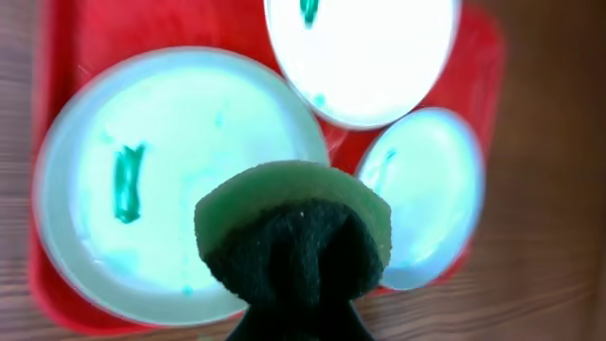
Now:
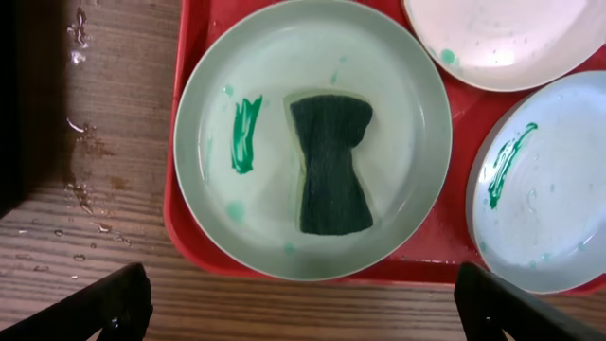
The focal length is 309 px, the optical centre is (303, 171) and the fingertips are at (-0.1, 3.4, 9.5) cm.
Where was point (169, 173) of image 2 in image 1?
[37, 237]
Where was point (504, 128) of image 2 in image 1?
[369, 158]
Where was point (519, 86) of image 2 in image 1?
[377, 121]
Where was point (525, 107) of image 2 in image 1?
[382, 141]
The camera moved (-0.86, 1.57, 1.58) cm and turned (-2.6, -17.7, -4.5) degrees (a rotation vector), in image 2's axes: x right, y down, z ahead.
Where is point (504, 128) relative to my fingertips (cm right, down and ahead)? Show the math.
Match in image 1: (369, 158)
Lens distortion: small
With the camera's turn undone = (369, 158) rotated by (2.6, 17.7, 4.5) degrees = (482, 151)
Parallax in y = 151 - 128 = 23 px
Pixels from centre = 151 - 171 = -20 px
Depth = (focal length × move down - pixels from centre × move ahead) / parallax = (309 × 1.57 - (-20) × 1.58) / 23 = (485.13 - (-31.6)) / 23 = 516.73 / 23 = 22.5 cm
Right of the camera ≈ 14.8 cm
Down from the camera ≈ -3.2 cm
Offset = (right, down, depth) - fingertips = (14.8, -3.2, 22.5) - (-0.1, 3.4, 9.5) = (14.9, -6.6, 13.0) cm
If I closed now, would that point be between the fingertips? no
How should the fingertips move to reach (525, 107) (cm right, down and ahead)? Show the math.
Match in image 1: (382, 141)
Lens distortion: small, but the point shifts too little to triangulate reliably
Depth by eye ≈ 22.8 cm
Right of the camera ≈ 16.6 cm
Down from the camera ≈ -4.8 cm
Offset = (right, down, depth) - fingertips = (16.6, -4.8, 22.8) - (-0.1, 3.4, 9.5) = (16.7, -8.2, 13.3) cm
If I closed now, would that point be between the fingertips? no
